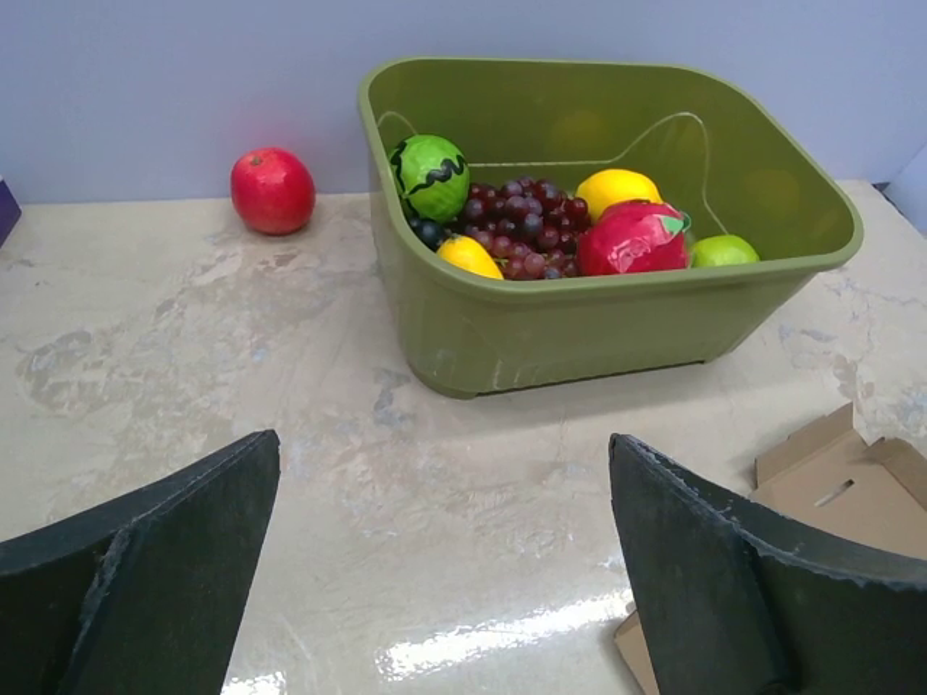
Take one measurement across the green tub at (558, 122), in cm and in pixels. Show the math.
Actual size: about 29.2 cm
Edges: (591, 63), (638, 369)
Apparent size = sqrt((638 - 591)^2 + (369 - 63)^2) = 310 px
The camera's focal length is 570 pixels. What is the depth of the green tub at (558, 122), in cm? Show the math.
Depth = focal length * actual size / apparent size = 570 * 29.2 / 310 = 53.7 cm
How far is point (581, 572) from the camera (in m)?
0.411
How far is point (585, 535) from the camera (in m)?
0.428
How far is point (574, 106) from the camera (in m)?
0.554
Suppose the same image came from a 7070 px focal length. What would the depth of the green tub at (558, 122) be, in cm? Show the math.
Depth = focal length * actual size / apparent size = 7070 * 29.2 / 310 = 665.9 cm
